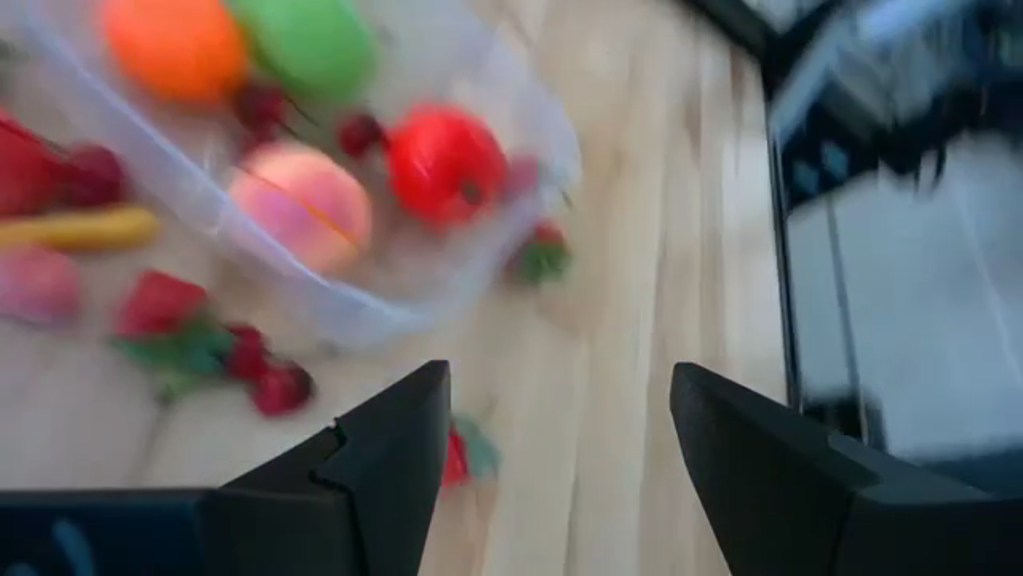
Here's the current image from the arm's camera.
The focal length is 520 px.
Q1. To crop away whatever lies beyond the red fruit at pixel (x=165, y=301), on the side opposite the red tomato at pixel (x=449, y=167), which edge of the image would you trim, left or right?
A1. Left.

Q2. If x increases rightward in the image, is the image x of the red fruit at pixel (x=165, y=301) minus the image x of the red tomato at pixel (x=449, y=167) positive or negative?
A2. Negative.

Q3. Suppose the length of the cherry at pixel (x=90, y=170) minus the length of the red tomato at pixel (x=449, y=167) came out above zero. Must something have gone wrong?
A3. Yes.

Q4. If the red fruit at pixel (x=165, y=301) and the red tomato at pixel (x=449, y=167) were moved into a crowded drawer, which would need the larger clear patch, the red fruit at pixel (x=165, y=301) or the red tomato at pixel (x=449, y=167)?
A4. The red tomato.

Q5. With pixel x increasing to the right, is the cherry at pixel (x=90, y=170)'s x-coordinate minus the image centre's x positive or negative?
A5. Negative.

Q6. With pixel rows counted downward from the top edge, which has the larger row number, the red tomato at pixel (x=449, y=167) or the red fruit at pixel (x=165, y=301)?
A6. The red fruit.

